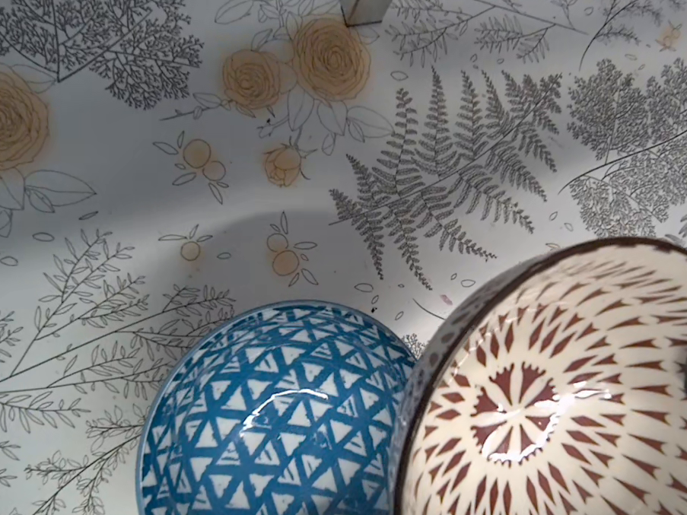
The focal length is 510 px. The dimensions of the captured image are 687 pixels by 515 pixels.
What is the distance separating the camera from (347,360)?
0.789 feet

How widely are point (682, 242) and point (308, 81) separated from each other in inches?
10.00

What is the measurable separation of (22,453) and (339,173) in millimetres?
181

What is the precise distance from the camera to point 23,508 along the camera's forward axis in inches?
8.95

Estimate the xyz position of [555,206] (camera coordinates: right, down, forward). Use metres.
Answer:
(0.127, -0.028, 0.294)

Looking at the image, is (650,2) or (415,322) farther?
(650,2)

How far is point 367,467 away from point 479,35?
0.741ft

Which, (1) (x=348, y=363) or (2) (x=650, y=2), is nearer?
(1) (x=348, y=363)

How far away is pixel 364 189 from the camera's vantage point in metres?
0.269

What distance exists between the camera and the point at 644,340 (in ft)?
0.482

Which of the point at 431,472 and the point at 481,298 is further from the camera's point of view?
the point at 431,472

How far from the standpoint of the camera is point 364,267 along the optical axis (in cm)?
26.7

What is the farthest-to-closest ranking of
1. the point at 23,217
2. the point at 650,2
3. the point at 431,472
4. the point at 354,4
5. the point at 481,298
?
the point at 650,2 → the point at 354,4 → the point at 23,217 → the point at 431,472 → the point at 481,298

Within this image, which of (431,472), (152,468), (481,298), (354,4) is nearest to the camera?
(481,298)

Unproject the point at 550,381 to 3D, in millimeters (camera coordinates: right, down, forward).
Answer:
(68, 38, 159)

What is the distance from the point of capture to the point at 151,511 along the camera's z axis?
0.613ft

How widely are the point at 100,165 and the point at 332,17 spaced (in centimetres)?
12.9

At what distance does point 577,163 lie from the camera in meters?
0.300

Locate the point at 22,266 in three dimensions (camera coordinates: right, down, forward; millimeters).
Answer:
(-132, 5, 234)

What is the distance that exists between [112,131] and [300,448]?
158mm

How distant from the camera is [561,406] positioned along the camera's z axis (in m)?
0.161

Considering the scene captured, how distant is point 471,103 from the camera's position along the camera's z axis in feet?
0.937

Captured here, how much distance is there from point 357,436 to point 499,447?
101mm
